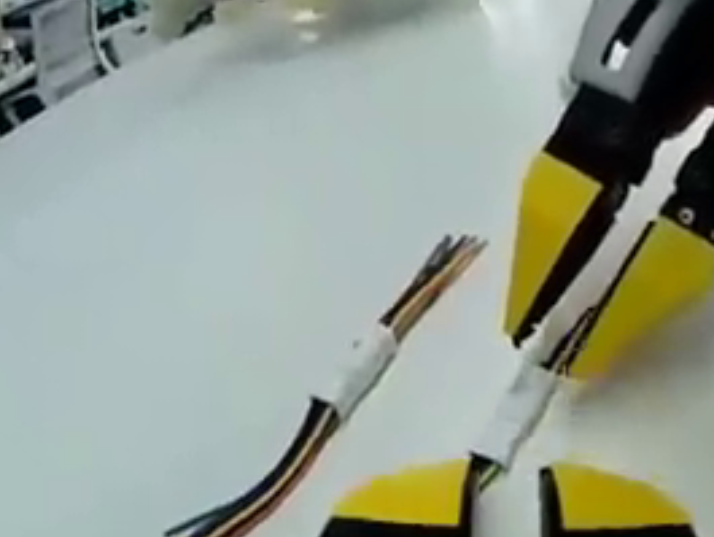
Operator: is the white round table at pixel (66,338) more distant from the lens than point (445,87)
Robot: No
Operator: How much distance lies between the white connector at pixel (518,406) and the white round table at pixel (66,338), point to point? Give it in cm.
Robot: 21.6
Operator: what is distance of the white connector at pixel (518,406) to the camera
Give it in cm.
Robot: 15.4
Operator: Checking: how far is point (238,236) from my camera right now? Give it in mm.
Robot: 288
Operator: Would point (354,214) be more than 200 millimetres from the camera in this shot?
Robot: Yes
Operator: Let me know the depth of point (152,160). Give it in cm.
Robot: 43.9
